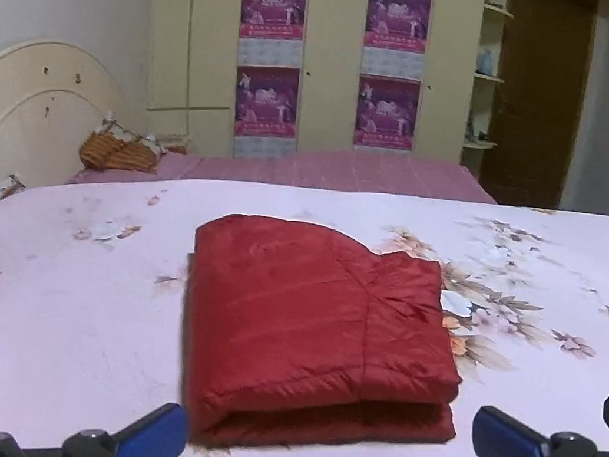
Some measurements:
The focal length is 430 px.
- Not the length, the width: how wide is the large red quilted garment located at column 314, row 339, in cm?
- About 23.1 centimetres.
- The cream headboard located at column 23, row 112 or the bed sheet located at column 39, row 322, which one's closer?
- The bed sheet.
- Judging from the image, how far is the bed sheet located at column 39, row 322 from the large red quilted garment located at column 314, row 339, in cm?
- About 31.6 centimetres.
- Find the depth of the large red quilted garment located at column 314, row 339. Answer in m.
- About 0.328 metres.
